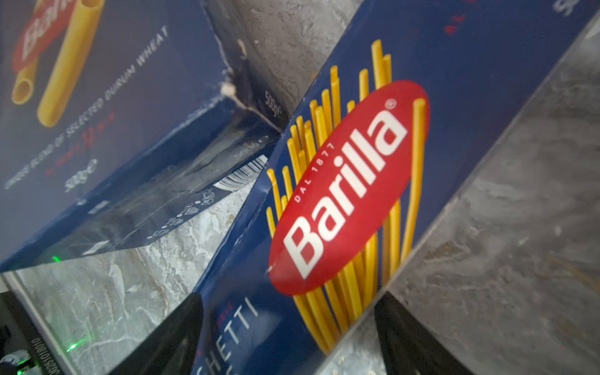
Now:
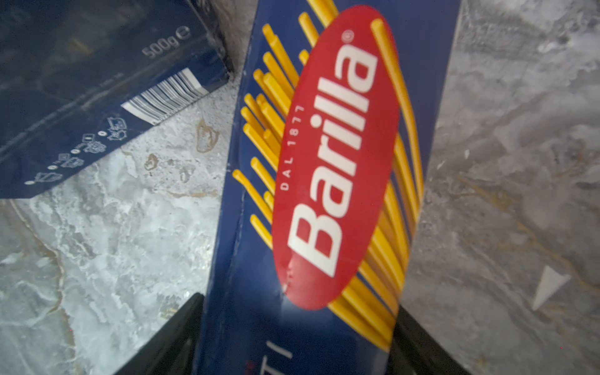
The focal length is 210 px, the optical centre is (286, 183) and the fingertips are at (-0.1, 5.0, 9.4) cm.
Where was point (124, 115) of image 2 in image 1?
[214, 189]
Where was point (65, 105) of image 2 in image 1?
[180, 193]
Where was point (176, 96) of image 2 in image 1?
[252, 172]
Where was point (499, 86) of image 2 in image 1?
[598, 155]
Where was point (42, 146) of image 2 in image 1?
[161, 216]
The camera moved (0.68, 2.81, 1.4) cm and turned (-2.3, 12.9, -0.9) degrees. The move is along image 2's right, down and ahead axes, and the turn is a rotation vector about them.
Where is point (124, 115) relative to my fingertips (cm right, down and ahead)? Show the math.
Same point in image 1: (214, 189)
Lens distortion: small
Corrected for the turn = (214, 189) rotated by (2.3, -12.9, 0.9) degrees = (156, 179)
Shift in y = 179 - 115 = 64 px
Pixels from centre = 179 - 183 = -4 px
Depth = (focal length · move down - pixels from centre · move ahead) / shift = (210 · 2.81 - (-4) · 1.4) / 64 = (590.1 - (-5.6)) / 64 = 595.7 / 64 = 9.3 cm
Right of the camera = (x - centre x) · depth / focal length = (124 - 286) · 9.3 / 210 = -7.2 cm
Down from the camera = (y - centre y) · depth / focal length = (115 - 183) · 9.3 / 210 = -3.0 cm
Offset = (right, down, depth) - fingertips = (-7.2, -3.0, 9.3) - (-0.1, 5.0, 9.4) = (-7.1, -8.0, -0.1) cm
Between the fingers? no
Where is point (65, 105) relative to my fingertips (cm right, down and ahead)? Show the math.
Same point in image 1: (180, 193)
Lens distortion: small
Corrected for the turn = (180, 193) rotated by (2.3, -12.9, 0.9) degrees = (112, 183)
Shift in y = 183 - 105 = 78 px
Pixels from centre = 183 - 183 = 0 px
Depth = (focal length · move down - pixels from centre · move ahead) / shift = (210 · 2.81 - 0 · 1.4) / 78 = (590.1 - 0) / 78 = 590.1 / 78 = 7.6 cm
Right of the camera ≈ -8.0 cm
Down from the camera ≈ -2.6 cm
Offset = (right, down, depth) - fingertips = (-8.0, -2.6, 7.6) - (-0.1, 5.0, 9.4) = (-7.9, -7.6, -1.8) cm
Between the fingers? no
